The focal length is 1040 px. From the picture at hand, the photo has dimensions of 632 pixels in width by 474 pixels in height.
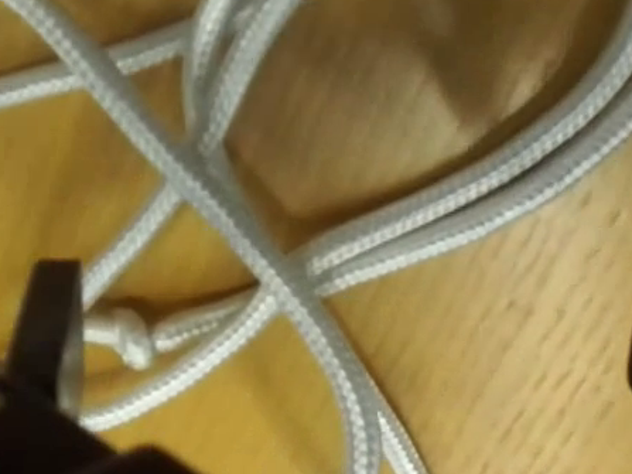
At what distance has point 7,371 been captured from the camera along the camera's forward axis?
12.4cm

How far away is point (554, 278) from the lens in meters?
0.222

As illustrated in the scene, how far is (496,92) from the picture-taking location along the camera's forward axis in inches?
7.88

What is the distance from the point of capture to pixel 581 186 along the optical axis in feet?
0.693

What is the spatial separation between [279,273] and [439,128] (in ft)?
0.136

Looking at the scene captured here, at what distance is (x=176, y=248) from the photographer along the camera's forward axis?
212mm

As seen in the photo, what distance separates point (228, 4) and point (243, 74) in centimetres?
1.3

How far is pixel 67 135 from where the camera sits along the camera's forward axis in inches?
7.81

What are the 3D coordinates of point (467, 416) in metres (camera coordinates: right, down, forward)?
(0.032, 0.039, 0.238)

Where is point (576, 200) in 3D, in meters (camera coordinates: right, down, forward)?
(0.050, -0.008, 0.213)

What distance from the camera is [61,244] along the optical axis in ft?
0.689

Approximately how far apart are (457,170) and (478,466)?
0.243ft

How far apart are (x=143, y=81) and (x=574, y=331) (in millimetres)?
104

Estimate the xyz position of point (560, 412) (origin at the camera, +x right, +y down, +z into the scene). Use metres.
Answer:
(0.052, 0.037, 0.238)

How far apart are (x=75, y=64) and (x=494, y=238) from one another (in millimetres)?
91

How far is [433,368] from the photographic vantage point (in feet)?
0.758

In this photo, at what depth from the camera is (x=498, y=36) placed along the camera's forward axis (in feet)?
0.639

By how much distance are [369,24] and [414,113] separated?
2.0 cm
